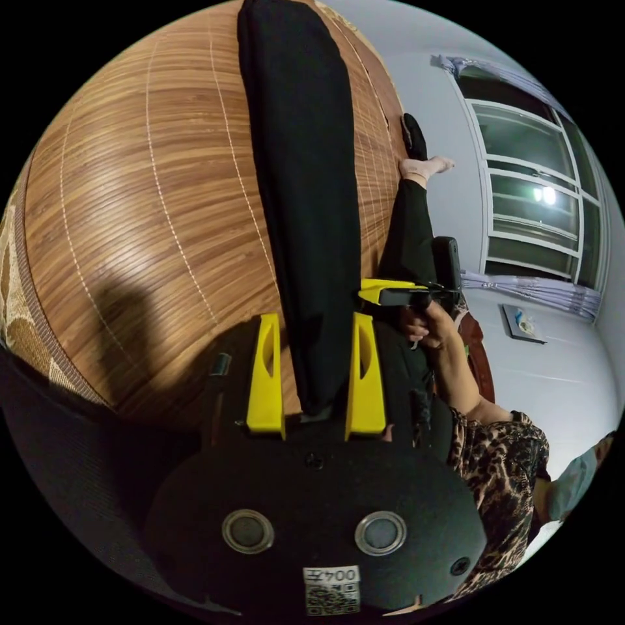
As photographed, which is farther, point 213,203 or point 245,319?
point 245,319

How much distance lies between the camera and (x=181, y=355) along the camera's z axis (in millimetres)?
132

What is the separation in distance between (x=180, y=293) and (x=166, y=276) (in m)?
0.02

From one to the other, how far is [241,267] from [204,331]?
7.1cm

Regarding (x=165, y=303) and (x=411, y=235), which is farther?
(x=411, y=235)

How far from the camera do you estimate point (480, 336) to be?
1434 mm

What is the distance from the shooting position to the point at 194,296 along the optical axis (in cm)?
13.6

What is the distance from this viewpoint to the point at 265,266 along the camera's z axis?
0.20 m

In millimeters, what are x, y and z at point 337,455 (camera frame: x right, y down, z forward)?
(7, 43, 48)

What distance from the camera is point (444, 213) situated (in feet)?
5.63

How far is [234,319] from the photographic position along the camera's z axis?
173mm

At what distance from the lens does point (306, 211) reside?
0.19 m

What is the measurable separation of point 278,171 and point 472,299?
2.80 meters

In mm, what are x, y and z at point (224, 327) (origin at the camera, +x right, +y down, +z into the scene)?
(-89, 9, 165)

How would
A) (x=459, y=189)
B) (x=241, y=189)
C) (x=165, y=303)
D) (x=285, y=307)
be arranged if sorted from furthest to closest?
(x=459, y=189) > (x=285, y=307) > (x=241, y=189) > (x=165, y=303)

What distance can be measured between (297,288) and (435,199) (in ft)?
8.22

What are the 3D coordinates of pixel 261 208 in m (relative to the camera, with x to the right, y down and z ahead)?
(-0.060, -0.121, 0.175)

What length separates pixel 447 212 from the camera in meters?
1.69

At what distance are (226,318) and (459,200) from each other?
2.67 metres

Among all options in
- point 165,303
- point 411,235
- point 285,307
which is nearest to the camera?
point 165,303

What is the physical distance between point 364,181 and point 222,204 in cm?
37.1

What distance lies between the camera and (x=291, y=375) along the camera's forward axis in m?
0.25

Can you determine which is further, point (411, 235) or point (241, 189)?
point (411, 235)
